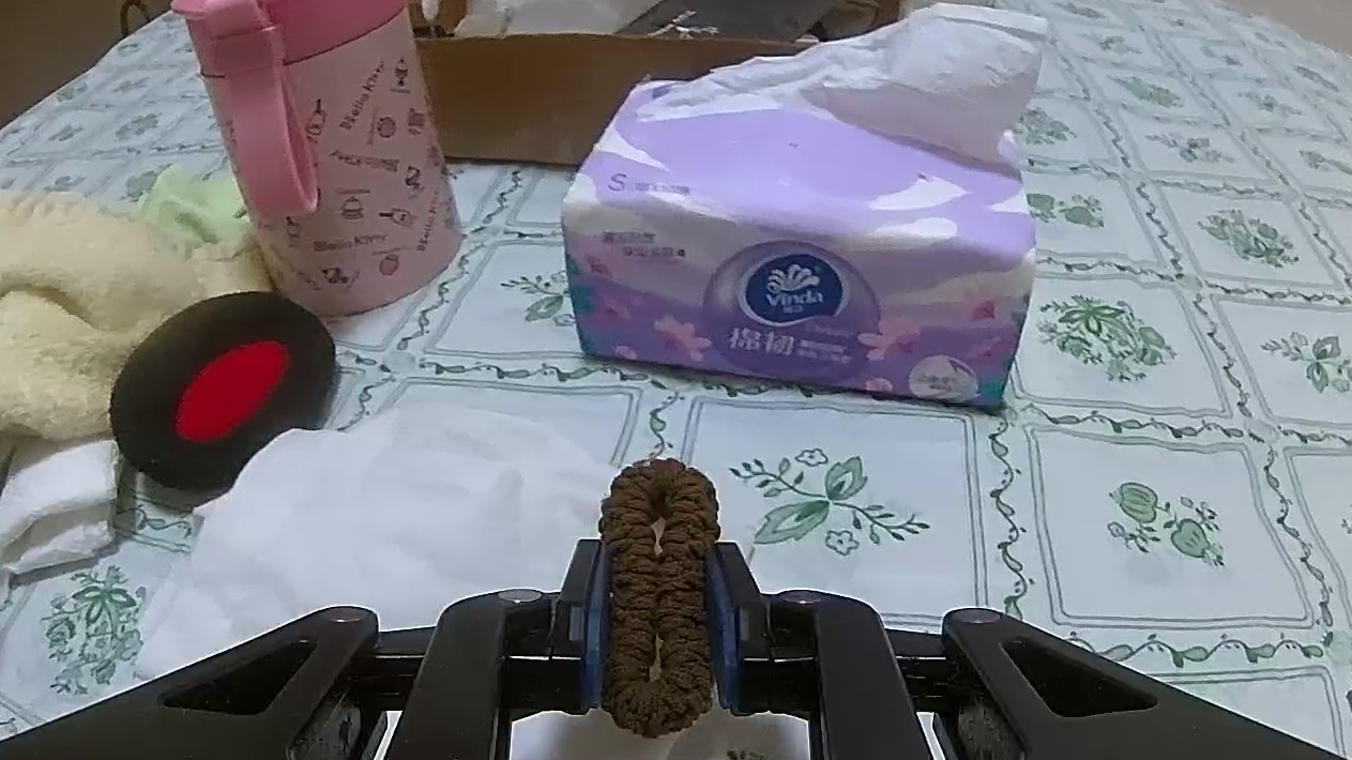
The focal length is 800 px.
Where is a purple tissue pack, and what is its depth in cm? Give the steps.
Position in the image: (762, 241)
Edges: (563, 209), (1032, 276)
Span in the image = √((1032 - 563)² + (276 - 209)²) = 474 px
Actual span ≈ 13.2 cm
Distance from the camera = focal length × actual span / span in the image = 800 × 13.2 / 474 = 22.3 cm
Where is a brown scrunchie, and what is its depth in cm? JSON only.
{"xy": [655, 583], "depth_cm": 13.5}
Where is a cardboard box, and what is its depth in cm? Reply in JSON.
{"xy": [536, 101], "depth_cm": 34.7}
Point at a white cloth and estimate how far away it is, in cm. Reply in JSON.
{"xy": [60, 487], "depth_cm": 20.0}
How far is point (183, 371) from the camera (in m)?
0.239
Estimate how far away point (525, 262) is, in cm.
31.6
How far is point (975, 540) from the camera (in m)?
0.196
